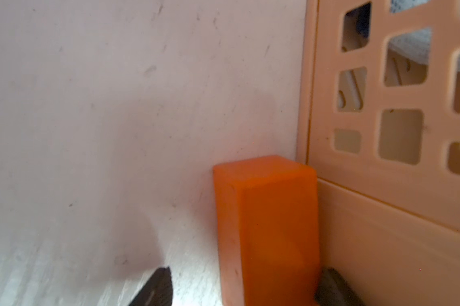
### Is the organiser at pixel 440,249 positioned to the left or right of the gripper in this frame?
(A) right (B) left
(A) right

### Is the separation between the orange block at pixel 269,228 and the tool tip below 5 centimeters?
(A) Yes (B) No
(A) Yes

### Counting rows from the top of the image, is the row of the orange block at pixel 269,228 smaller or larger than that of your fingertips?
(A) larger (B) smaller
(B) smaller

